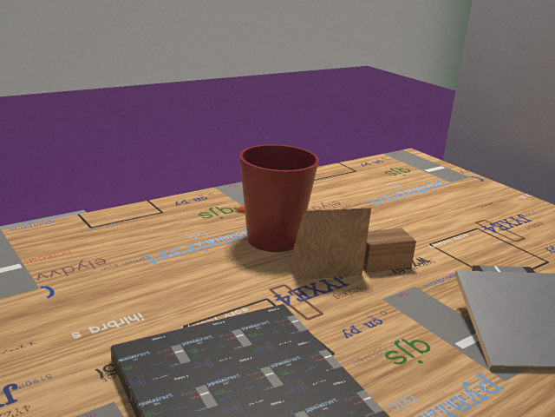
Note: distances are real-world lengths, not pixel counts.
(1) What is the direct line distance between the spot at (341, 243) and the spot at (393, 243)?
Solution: around 61 mm
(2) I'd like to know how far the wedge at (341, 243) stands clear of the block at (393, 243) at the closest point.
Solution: around 4 mm
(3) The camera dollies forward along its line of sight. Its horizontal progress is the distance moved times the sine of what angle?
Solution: around 66°
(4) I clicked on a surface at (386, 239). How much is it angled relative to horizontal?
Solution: around 2°
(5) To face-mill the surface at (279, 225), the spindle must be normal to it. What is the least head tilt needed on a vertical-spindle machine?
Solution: around 83°
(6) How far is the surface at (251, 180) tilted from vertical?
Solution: around 8°
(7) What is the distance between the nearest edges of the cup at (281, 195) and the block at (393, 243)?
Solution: around 61 mm
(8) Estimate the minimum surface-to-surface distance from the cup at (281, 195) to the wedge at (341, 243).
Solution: around 26 mm
